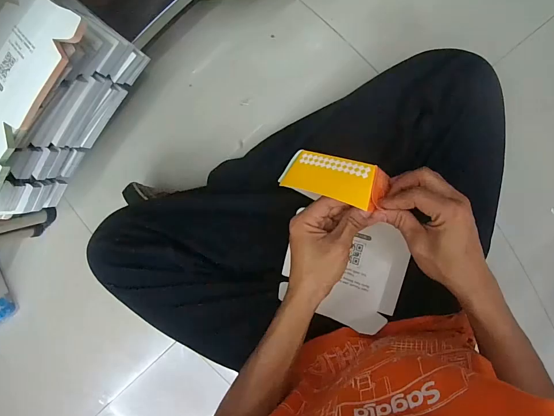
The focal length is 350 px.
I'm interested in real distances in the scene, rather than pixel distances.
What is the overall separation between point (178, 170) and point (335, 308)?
13.82 inches

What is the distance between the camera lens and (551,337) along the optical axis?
0.541 m

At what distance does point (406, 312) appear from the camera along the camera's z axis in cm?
38.1

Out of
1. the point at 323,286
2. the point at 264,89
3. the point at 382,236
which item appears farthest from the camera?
the point at 264,89

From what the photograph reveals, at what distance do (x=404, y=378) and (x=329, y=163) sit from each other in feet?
0.734

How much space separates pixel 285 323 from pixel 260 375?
0.206 feet

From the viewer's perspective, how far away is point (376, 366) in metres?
0.295

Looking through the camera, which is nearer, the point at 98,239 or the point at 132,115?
the point at 98,239

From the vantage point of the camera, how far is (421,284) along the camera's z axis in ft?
1.254

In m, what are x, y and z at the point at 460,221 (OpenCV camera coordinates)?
(0.155, 0.007, 0.271)

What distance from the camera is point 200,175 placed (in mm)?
576

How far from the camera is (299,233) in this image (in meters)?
0.353

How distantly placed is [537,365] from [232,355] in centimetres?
40.8

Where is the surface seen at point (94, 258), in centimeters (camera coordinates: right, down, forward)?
(-25.1, 6.2, 43.4)

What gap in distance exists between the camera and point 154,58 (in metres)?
0.664

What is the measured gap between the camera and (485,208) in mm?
408

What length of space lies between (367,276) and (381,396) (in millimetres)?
181

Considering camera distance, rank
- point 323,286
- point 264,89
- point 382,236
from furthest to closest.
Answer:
point 264,89, point 382,236, point 323,286

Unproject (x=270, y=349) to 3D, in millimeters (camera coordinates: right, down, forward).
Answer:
(-7, 144, 343)

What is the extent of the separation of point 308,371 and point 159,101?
54.3cm

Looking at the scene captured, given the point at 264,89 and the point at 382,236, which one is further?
the point at 264,89

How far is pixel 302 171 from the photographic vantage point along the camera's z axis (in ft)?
1.242

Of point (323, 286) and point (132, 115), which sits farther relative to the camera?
point (132, 115)
